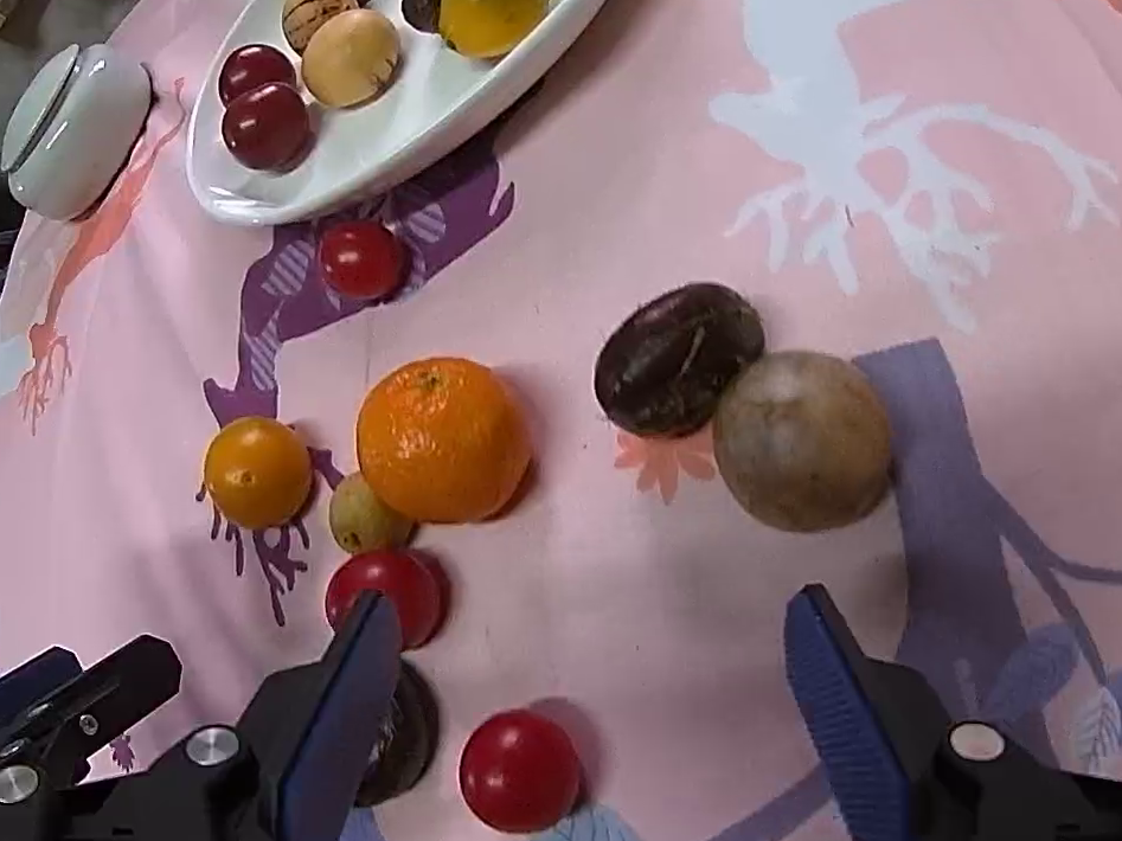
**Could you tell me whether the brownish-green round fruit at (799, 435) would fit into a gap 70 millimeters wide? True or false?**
True

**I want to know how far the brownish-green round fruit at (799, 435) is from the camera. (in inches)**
5.8 inches

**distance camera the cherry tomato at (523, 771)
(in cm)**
15.8 centimeters

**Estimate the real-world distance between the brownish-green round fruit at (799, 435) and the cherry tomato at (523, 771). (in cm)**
10.0 centimeters

